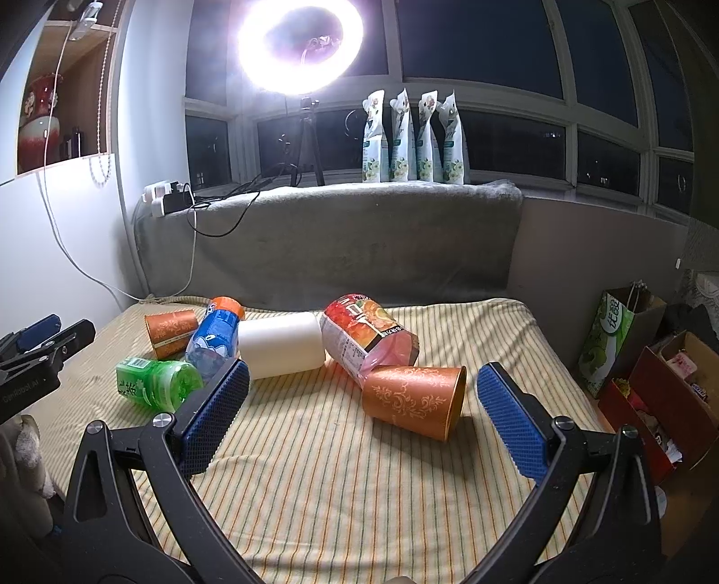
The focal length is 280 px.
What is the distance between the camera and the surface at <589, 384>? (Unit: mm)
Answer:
It's roughly 461 millimeters from the lens.
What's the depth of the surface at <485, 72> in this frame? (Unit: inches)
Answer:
Estimated at 34.6 inches.
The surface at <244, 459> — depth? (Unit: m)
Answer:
0.198 meters or so.
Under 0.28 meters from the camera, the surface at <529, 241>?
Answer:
No.
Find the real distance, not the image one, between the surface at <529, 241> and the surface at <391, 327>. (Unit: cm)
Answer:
Roughly 34.3 centimeters in a straight line.
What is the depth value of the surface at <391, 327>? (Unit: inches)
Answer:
The camera is 10.4 inches from the surface at <391, 327>.
